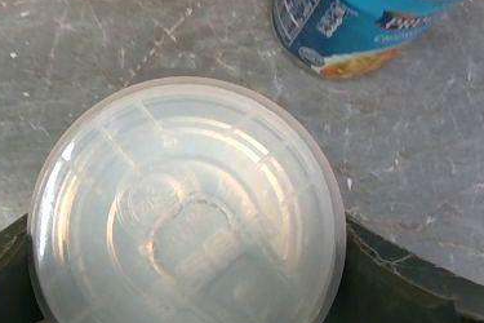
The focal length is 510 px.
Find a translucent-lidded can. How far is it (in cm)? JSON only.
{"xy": [187, 216], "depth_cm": 10.1}
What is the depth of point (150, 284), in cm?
10.0
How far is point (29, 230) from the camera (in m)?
0.110
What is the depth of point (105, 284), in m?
0.100
